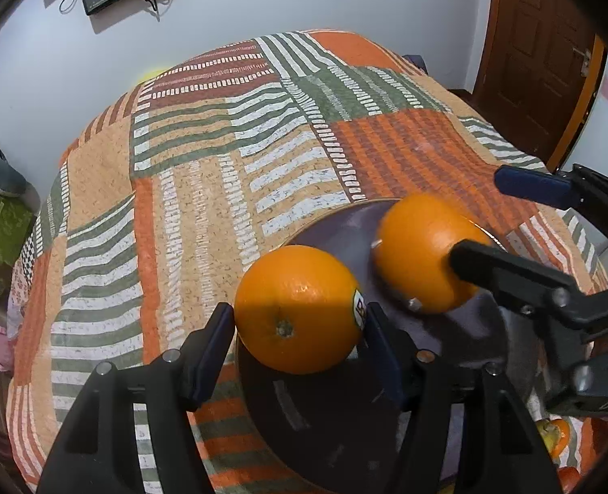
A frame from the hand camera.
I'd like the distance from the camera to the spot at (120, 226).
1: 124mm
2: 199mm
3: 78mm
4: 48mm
2
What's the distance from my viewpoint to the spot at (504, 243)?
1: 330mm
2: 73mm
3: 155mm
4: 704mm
3
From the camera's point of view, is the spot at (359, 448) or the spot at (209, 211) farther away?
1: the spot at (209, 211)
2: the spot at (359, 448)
1
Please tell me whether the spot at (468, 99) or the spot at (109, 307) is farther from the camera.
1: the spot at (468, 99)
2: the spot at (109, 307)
1
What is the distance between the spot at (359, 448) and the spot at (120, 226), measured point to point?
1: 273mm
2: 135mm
1
